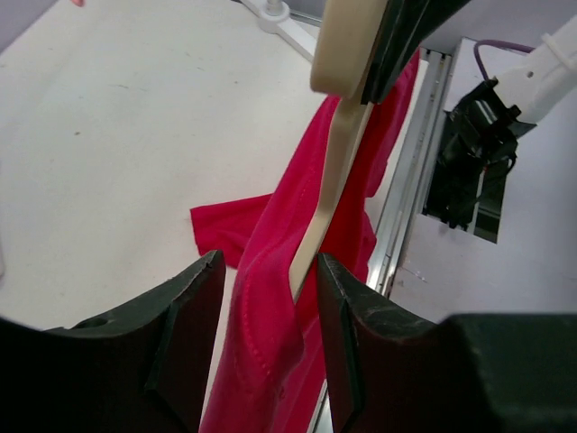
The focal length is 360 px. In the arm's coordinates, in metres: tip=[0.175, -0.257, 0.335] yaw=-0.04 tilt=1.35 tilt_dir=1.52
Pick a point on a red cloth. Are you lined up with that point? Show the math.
Red cloth: pixel (277, 360)
Where the gripper would land if it went straight down: (269, 259)
Offset right in the picture ~ 0.005 m
Offset up in the picture ~ -0.040 m
Picture right, in the arm's axes = (cos(yaw), sin(yaw)) = (cos(-0.04), sin(-0.04)) = (0.999, -0.040)
Picture up, in the arm's axes = (-sin(yaw), cos(yaw)) = (0.040, 0.999)
Move = offset right * picture right + offset up * picture up = 0.005 * (0.999, -0.040) + (-0.040) * (0.040, 0.999) = (0.003, -0.040) m
Goal = tip + move = (0.175, -0.257) + (0.003, -0.040) = (0.178, -0.297) m
Distance to move = sqrt(0.003**2 + (-0.040)**2) = 0.040 m
Lined up (within 0.02 m)? 0.040 >= 0.02, so no
